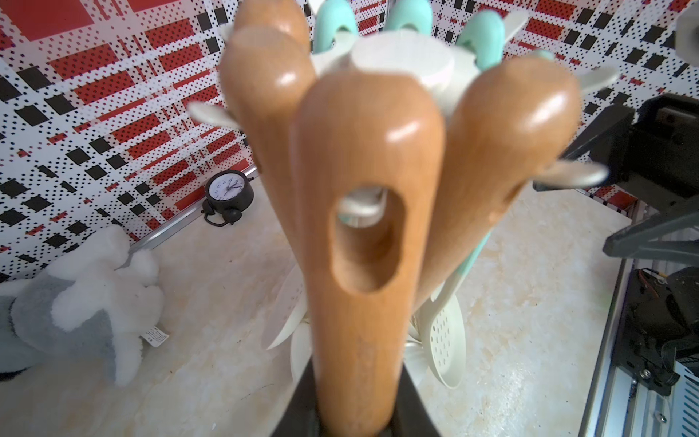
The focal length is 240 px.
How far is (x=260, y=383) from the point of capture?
36.5 centimetres

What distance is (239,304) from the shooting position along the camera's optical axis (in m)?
0.424

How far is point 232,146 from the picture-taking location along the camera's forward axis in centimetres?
57.6

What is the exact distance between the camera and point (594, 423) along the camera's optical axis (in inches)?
13.88

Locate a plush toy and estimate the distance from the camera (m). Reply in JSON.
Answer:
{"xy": [86, 295], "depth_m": 0.310}

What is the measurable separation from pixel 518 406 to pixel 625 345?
21.8cm

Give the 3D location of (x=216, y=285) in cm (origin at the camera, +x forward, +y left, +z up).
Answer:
(44.1, 24.6, -11.7)

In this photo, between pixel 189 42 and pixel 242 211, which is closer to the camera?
pixel 189 42

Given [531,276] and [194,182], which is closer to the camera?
[531,276]

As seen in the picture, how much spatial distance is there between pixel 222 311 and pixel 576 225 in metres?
0.727

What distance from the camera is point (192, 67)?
1.395ft

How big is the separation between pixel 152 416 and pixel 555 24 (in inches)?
37.63

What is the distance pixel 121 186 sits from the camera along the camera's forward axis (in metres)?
0.442

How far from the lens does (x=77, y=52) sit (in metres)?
0.316

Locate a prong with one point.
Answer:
(359, 206)

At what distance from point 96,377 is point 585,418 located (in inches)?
28.34

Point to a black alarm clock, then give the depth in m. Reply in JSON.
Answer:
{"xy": [226, 191], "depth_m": 0.511}

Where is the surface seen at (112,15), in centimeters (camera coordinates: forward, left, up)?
(32.1, 31.5, 24.5)

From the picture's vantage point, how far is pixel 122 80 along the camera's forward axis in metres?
0.364

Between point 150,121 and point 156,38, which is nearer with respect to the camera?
point 156,38
